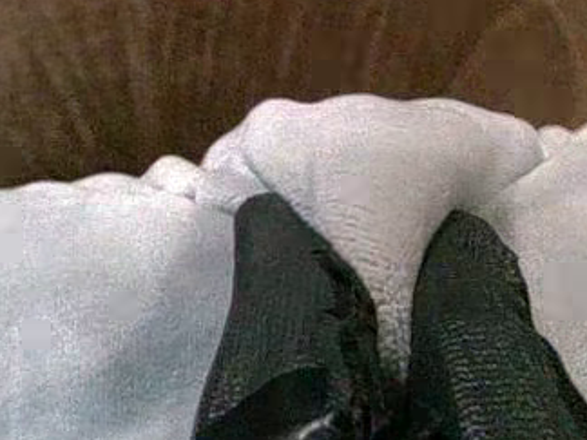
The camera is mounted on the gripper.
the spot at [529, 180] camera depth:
11.0cm
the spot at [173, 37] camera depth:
81.8cm
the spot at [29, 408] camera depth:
10.3cm
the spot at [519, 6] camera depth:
60.7cm
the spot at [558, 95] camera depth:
53.4cm
